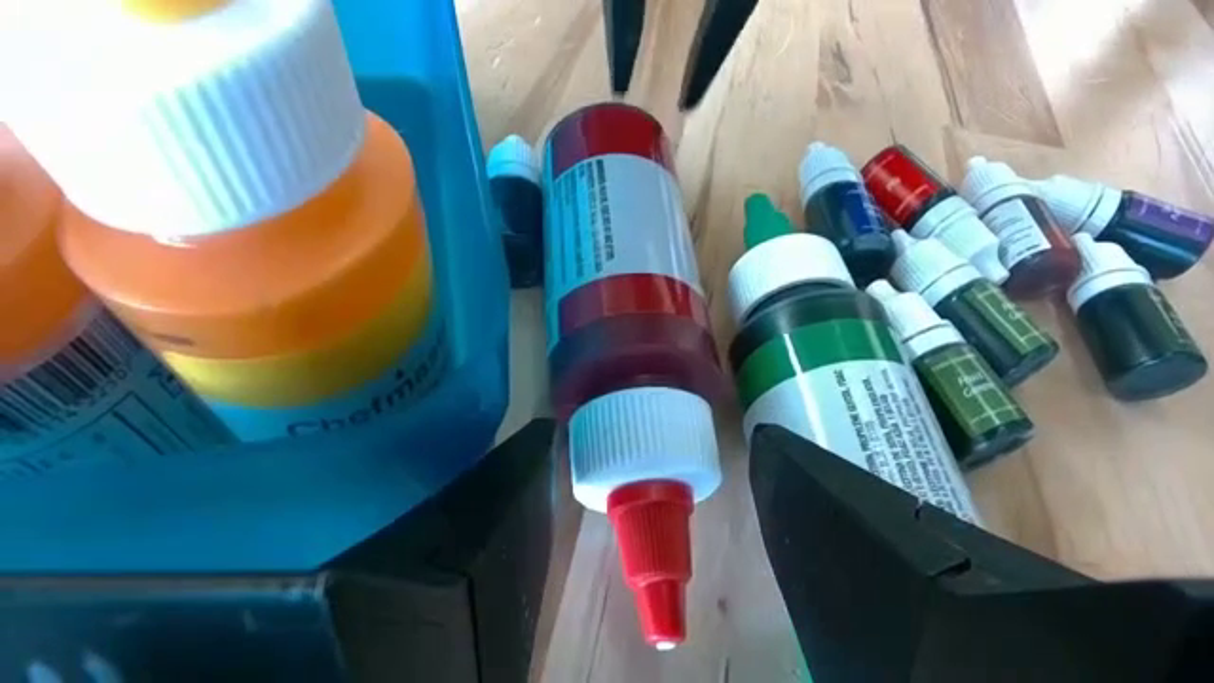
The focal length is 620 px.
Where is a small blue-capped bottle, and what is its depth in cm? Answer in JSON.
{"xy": [515, 198], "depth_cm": 16.2}
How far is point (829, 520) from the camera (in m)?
0.079
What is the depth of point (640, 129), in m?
0.157
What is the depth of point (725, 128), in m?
0.225
